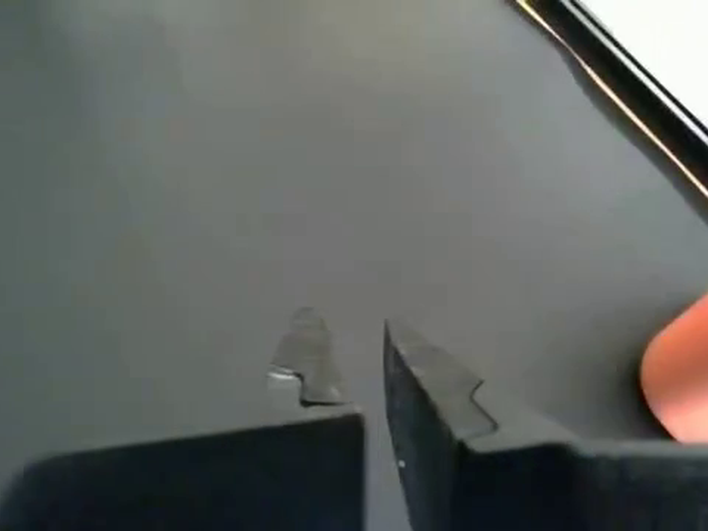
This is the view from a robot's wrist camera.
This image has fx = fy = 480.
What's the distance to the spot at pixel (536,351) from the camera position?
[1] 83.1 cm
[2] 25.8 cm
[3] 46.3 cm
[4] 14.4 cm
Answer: 2
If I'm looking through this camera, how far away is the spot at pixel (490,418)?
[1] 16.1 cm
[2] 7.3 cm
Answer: 2
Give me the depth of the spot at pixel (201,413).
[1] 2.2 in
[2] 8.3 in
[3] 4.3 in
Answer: 2
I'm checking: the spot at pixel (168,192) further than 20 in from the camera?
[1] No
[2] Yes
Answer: 1
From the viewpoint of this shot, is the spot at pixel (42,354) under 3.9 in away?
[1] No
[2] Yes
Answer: 1
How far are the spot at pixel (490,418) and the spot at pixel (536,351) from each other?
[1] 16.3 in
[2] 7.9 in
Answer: 2
